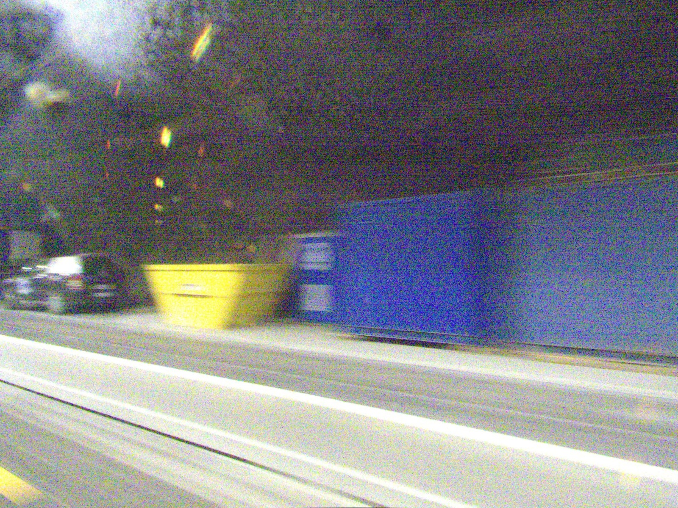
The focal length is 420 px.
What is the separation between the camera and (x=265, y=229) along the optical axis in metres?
13.6

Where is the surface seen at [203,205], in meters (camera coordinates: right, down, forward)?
(-4.76, -1.63, 14.84)

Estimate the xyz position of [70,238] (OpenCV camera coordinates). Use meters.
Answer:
(-12.99, -0.71, 20.68)

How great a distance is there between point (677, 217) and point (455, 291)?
10.7 feet

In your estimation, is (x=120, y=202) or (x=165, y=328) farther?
(x=120, y=202)

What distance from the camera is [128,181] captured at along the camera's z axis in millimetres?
16161

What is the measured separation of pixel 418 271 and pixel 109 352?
5663 mm

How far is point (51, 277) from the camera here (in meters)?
13.6

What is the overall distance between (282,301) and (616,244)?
9.03 m

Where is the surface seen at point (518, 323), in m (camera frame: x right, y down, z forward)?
(2.89, 1.08, 6.61)

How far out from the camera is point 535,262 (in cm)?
653

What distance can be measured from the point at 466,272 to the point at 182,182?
1114 centimetres

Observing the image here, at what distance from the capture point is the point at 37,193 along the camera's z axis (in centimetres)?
1999

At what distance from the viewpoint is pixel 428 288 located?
749 cm

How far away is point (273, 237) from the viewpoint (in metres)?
13.4

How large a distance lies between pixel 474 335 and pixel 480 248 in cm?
143

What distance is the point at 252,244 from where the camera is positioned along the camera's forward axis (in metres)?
14.1

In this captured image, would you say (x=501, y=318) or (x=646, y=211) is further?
(x=501, y=318)

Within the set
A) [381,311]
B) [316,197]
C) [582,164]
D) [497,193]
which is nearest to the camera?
[582,164]

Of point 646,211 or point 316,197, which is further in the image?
point 316,197

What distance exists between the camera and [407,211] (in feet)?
25.4

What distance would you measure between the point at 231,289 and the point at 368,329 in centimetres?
346

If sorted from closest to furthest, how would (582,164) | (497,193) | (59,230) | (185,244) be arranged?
(582,164)
(497,193)
(185,244)
(59,230)
